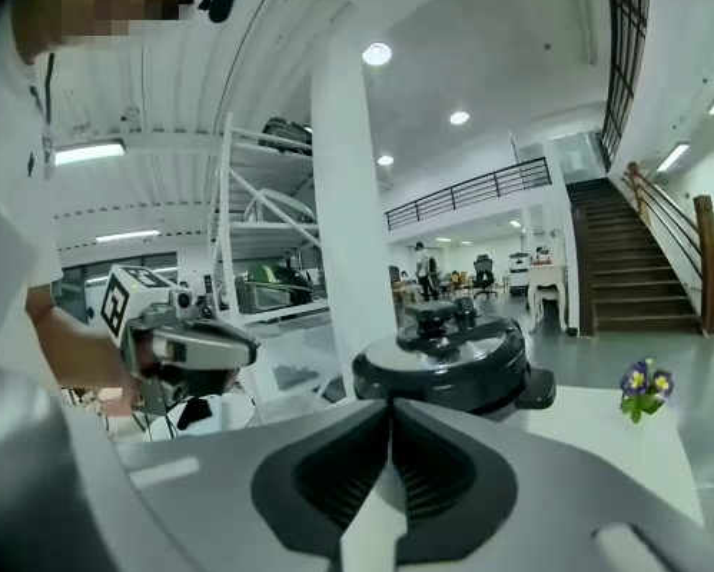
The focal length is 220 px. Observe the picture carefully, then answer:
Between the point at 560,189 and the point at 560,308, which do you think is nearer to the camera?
the point at 560,189

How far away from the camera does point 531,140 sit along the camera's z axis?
4.47 metres

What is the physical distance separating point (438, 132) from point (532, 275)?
18.814 feet

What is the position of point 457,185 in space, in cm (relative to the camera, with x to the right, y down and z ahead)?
(300.4, -318.8, 592.4)

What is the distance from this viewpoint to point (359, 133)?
1067mm

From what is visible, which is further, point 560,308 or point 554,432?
point 560,308

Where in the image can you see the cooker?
[447, 362]

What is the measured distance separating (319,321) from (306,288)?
0.705 ft

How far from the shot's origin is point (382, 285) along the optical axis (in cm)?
107.9

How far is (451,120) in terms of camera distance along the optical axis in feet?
15.79

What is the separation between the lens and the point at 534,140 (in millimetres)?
4406

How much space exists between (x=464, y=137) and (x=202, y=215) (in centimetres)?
721.8

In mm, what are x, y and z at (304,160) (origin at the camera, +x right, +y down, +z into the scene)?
(-327, -732, 1193)

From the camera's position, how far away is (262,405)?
891 millimetres

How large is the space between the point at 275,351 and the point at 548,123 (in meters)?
8.15

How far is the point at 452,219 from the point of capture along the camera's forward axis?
6.32 metres

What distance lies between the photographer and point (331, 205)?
3.364 feet

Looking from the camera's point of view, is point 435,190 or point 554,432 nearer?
point 554,432
